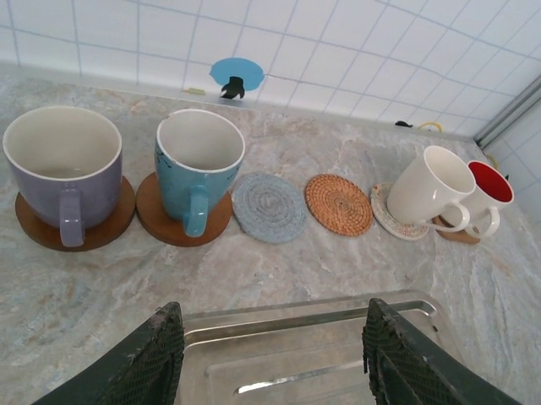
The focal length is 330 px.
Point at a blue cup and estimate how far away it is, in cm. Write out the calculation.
Position in the image: (199, 145)
Edges: (166, 212), (215, 113)
Apparent size = sqrt((215 - 166)**2 + (212 - 113)**2) = 110 px
Physical size ~ 11.4 cm
Depth = focal length * physical size / apparent size = 330 * 11.4 / 110 = 34.2 cm
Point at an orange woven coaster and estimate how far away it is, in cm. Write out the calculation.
Position in the image: (336, 202)
Edges: (312, 178), (365, 231)
Apparent size = sqrt((365 - 312)**2 + (231 - 178)**2) = 75 px
Physical size ~ 10.7 cm
Depth = focal length * physical size / apparent size = 330 * 10.7 / 75 = 47.1 cm
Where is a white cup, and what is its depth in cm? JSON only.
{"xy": [436, 180], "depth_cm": 41.2}
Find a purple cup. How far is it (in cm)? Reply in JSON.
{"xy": [62, 151], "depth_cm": 32.4}
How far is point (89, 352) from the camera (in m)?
0.276
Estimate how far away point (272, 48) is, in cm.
52.3
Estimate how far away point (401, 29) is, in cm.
53.9
